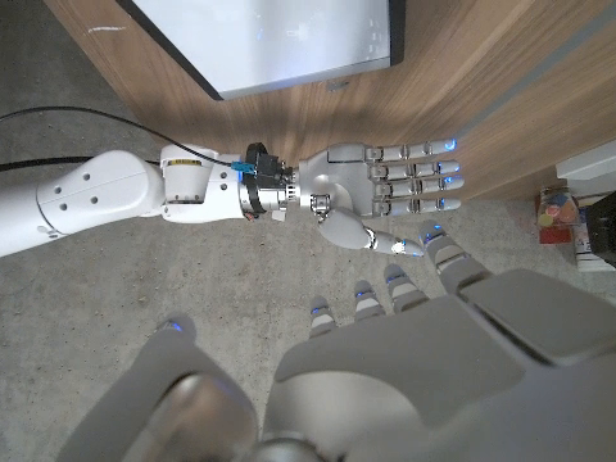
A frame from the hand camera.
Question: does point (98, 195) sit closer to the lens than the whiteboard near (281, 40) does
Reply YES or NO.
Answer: NO

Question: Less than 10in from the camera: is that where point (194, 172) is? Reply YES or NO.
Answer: NO

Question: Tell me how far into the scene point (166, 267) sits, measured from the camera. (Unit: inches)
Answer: 29.2in

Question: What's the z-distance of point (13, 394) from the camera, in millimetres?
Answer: 641mm

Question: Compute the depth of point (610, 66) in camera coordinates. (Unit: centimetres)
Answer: 30.7cm

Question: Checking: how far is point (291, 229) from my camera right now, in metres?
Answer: 0.813m

